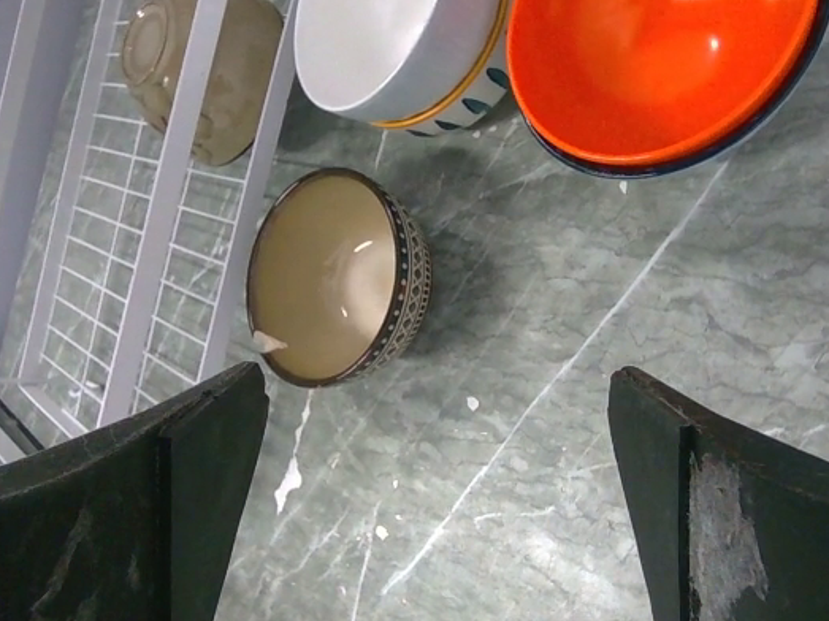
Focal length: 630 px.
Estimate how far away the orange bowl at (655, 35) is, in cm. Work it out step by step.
Actual size: about 10.9 cm
Edge pixels: (509, 45), (804, 45)
Size in pixels = 804 - 509 = 295 px
Depth = focal length * actual size / size in pixels = 630 * 10.9 / 295 = 23.3 cm
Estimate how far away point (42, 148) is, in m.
0.695
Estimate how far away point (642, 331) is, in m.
0.276
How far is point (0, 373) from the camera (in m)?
0.693
